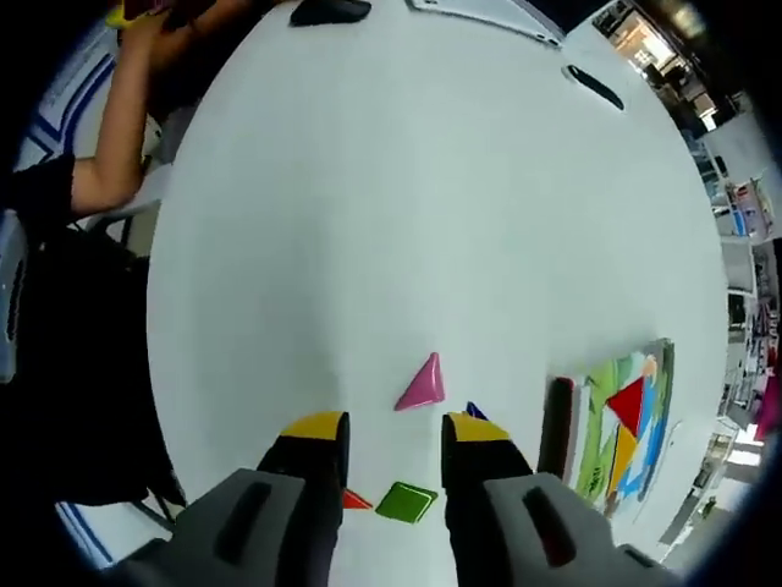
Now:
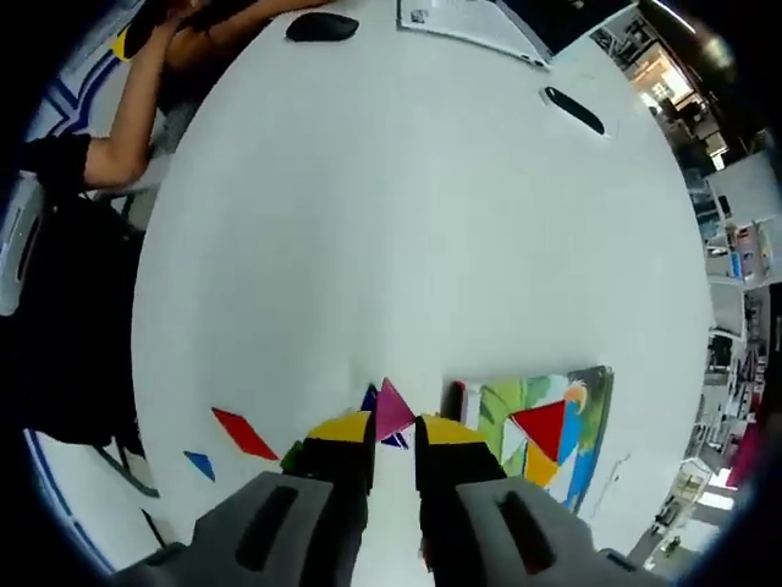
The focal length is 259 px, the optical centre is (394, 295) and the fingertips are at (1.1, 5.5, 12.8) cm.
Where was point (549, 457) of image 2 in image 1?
[632, 435]
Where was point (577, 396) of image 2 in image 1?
[650, 371]
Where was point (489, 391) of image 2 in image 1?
[591, 381]
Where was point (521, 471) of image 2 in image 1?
[613, 452]
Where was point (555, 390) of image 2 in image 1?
[636, 368]
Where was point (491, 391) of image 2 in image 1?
[592, 381]
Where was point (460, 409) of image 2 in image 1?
[569, 405]
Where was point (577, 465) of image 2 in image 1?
[650, 438]
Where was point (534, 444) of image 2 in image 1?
[622, 424]
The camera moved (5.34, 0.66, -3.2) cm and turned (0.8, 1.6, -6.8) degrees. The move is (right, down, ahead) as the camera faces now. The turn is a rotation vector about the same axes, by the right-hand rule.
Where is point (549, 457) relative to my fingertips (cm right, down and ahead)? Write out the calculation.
Same point in image 1: (632, 435)
Lens distortion: too large to triangulate
Estimated depth ≈ 15.9 cm
Right of the camera ≈ 13.3 cm
Down from the camera ≈ 14.0 cm
From the fingertips = (right, down, depth) − fingertips = (13.3, 14.0, 15.9) − (1.1, 5.5, 12.8) = (12.2, 8.5, 3.1) cm
If I closed now, would that point be between the fingertips? no
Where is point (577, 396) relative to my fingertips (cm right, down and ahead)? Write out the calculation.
Same point in image 1: (650, 371)
Lens distortion: too large to triangulate
Estimated depth ≈ 17.0 cm
Right of the camera ≈ 15.9 cm
Down from the camera ≈ 8.8 cm
From the fingertips = (right, down, depth) − fingertips = (15.9, 8.8, 17.0) − (1.1, 5.5, 12.8) = (14.8, 3.3, 4.2) cm
If I closed now, would that point be between the fingertips? no
